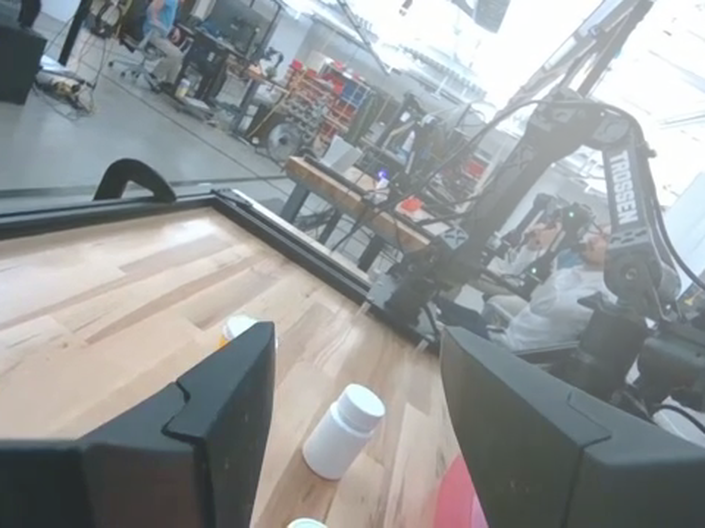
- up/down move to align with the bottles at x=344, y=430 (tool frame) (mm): 186 down
